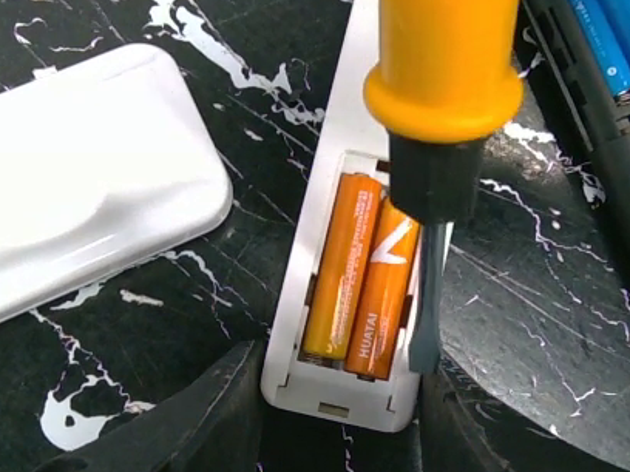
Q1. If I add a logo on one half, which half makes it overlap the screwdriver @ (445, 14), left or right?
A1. Right

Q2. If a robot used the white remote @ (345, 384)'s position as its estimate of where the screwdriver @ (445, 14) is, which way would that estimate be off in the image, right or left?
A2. Left

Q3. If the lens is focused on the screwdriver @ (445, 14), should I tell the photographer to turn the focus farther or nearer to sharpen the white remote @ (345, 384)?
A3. Farther

